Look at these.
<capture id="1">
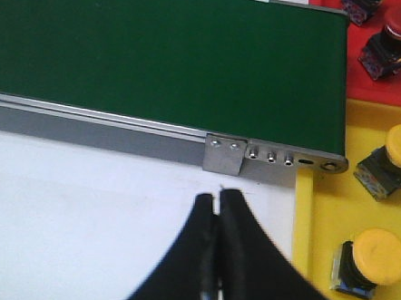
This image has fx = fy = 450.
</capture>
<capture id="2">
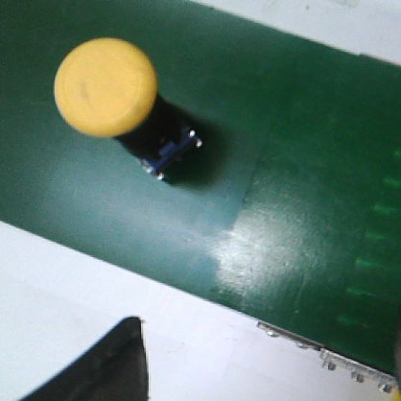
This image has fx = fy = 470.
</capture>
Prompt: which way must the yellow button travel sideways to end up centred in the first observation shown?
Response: left

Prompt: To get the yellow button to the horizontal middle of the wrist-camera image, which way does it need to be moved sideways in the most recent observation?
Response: right

